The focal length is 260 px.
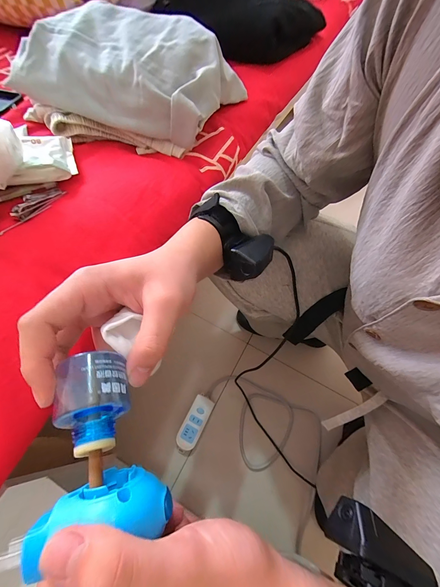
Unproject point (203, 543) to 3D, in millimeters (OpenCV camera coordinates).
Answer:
(-8, 123, 124)

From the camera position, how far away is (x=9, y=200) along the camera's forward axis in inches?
12.88

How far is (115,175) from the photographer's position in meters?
0.363

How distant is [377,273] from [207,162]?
1.054 feet

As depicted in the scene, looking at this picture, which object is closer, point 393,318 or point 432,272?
point 432,272

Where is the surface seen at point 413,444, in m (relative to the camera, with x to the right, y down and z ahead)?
(0.252, 0.196, 0.333)

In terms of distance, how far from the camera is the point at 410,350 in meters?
0.245

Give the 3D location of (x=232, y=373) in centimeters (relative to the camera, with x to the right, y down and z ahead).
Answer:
(3.5, 22.7, 72.2)

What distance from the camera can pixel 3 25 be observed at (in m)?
0.569

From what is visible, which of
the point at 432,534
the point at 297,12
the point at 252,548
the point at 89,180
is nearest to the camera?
the point at 252,548

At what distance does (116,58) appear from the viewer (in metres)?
0.379

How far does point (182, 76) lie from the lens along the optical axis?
382 millimetres

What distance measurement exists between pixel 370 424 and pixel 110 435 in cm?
42.5

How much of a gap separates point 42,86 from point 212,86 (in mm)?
257

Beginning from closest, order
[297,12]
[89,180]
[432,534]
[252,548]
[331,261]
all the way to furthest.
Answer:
[252,548], [432,534], [89,180], [331,261], [297,12]

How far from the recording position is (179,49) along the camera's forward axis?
0.391 metres

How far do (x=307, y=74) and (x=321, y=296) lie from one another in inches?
24.85

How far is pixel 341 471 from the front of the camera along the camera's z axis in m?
0.504

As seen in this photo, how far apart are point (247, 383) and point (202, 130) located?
23.28 inches

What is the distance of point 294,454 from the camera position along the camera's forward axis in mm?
629

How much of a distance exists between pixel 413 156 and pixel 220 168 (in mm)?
299

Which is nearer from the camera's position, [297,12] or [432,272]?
[432,272]
